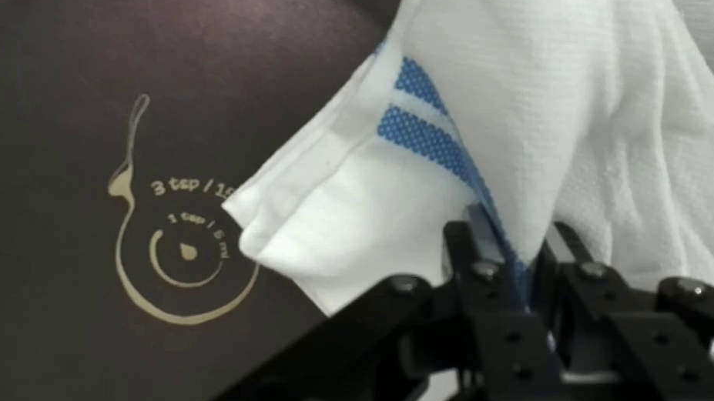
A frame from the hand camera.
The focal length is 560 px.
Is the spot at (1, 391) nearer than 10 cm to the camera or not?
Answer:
No
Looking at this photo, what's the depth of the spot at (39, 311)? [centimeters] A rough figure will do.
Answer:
About 25 cm
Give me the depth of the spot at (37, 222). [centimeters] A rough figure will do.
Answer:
About 24 cm
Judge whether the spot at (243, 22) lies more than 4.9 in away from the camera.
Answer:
Yes
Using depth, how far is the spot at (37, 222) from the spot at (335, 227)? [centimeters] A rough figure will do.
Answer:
About 14 cm
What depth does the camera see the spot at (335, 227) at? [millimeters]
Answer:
About 180 mm
